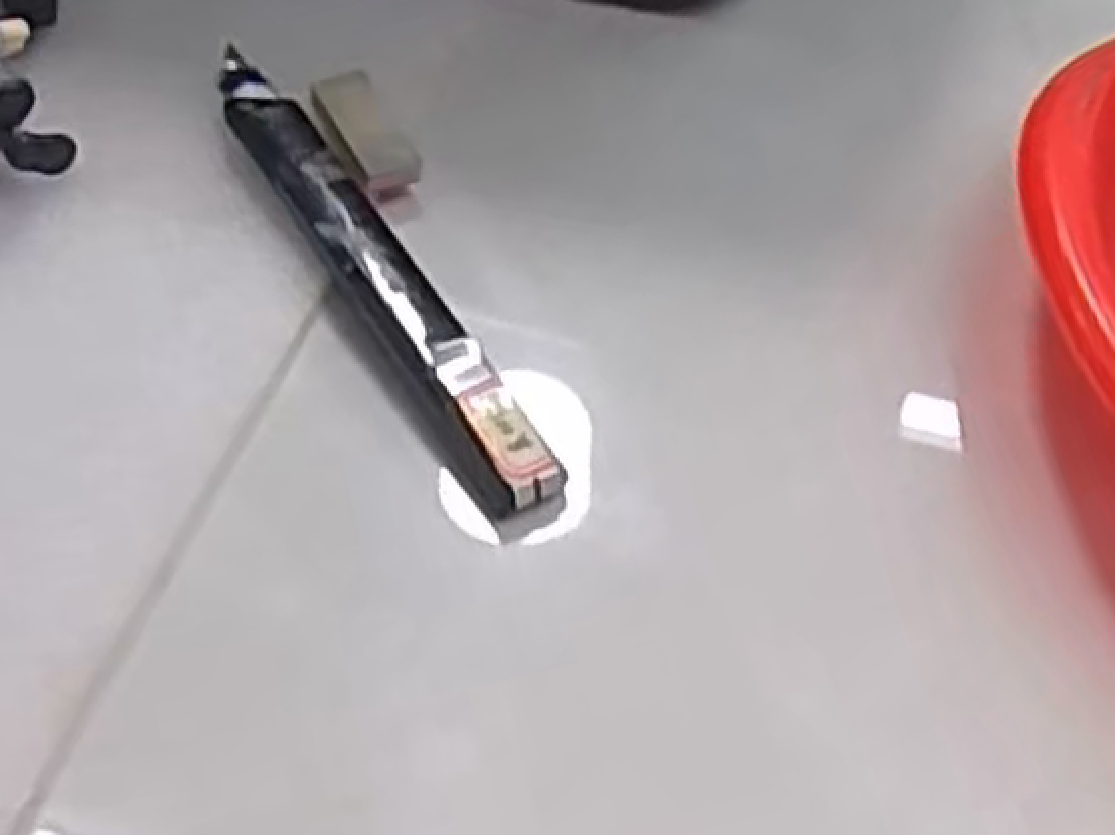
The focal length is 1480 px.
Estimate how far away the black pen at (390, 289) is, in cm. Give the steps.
Opposite edges: (226, 49), (549, 516)
Physical size across the view ≈ 11.8 cm
Apparent size = sqrt((549 - 226)^2 + (516 - 49)^2) = 568 px
Distance from the camera = focal length * physical size / apparent size = 1480 * 11.8 / 568 = 30.7 cm
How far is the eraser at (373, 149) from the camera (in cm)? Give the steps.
Opposite edges: (325, 79), (410, 203)
Physical size across the view ≈ 3.4 cm
Apparent size = sqrt((410 - 325)^2 + (203 - 79)^2) = 150 px
Distance from the camera = focal length * physical size / apparent size = 1480 * 3.4 / 150 = 33.5 cm
